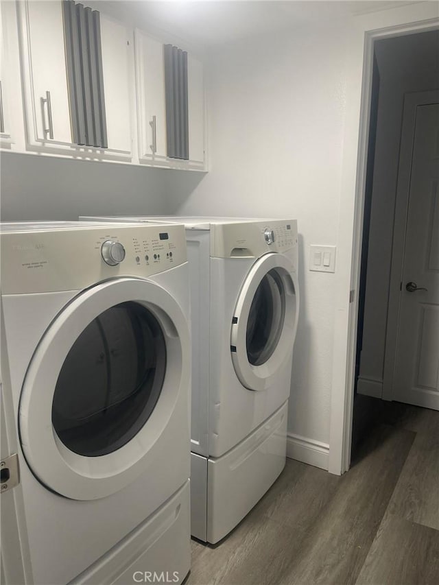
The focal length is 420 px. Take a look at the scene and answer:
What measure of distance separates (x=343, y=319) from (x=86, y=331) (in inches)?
53.2

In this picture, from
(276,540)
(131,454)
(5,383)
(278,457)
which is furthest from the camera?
(278,457)

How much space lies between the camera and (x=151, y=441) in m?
1.24

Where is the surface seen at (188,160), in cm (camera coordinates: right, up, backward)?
(-15, 67, -213)

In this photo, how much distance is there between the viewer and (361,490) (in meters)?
2.05

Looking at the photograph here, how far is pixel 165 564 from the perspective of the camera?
1.40m

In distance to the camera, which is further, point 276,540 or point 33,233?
point 276,540

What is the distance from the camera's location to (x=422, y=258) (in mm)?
2713

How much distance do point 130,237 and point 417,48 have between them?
2.23 meters

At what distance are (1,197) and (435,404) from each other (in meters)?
2.80

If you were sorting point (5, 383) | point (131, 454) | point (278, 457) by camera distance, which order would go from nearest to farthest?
point (5, 383) → point (131, 454) → point (278, 457)

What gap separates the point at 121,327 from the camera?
1175 mm

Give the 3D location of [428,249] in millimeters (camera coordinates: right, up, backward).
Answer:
(1330, 271, -2689)

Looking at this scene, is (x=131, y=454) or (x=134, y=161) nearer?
(x=131, y=454)

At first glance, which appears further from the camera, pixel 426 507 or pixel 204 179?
pixel 204 179

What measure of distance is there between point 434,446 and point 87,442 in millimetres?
2076

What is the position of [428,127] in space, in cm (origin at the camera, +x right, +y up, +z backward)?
(127, 100, -257)

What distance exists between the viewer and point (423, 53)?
242cm

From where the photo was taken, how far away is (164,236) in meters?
1.21

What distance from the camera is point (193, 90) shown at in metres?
2.10

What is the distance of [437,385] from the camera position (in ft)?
9.15

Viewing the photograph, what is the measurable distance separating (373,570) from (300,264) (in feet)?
4.34

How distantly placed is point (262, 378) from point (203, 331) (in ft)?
1.25
